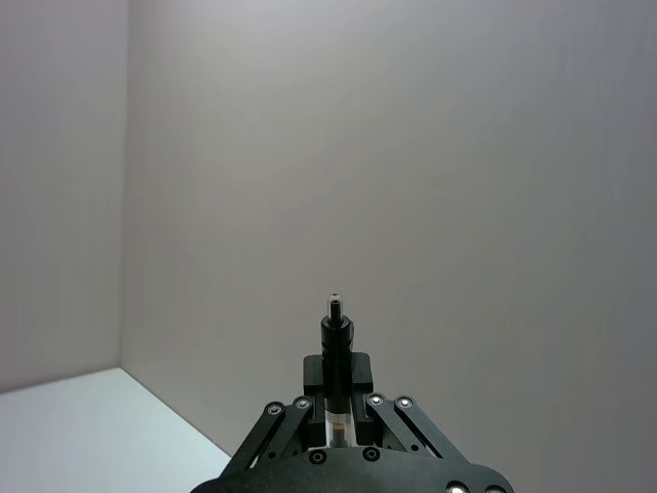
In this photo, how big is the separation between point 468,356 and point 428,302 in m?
0.06

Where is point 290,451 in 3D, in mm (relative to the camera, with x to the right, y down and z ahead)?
(-11, 60, 117)

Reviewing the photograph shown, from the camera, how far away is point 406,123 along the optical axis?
366 mm

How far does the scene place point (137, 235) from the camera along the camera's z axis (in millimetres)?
795

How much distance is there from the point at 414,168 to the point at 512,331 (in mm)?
158

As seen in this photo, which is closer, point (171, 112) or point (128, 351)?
point (171, 112)

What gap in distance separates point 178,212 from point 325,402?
0.60 metres

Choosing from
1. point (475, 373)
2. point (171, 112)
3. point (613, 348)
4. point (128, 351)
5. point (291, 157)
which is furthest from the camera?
point (128, 351)

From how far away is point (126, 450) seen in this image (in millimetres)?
588

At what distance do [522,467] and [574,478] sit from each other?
0.117 ft

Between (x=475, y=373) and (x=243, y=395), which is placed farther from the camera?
(x=243, y=395)

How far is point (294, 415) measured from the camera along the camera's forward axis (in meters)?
0.13

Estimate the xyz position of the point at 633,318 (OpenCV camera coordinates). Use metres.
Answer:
(0.194, 0.045, 0.252)

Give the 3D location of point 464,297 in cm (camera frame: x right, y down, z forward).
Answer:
(11.4, 4.2, 33.3)

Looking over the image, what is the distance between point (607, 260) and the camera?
0.26m

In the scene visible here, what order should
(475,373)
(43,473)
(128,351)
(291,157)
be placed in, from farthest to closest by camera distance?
(128,351) > (43,473) > (291,157) > (475,373)

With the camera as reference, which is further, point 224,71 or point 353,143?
point 224,71

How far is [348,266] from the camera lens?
425mm

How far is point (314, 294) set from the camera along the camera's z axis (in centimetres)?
46.3

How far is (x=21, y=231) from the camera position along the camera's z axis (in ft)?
2.28

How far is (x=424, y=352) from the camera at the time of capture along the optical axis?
36.4 cm

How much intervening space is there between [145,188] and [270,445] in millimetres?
745

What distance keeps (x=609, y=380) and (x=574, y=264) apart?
7.9 centimetres
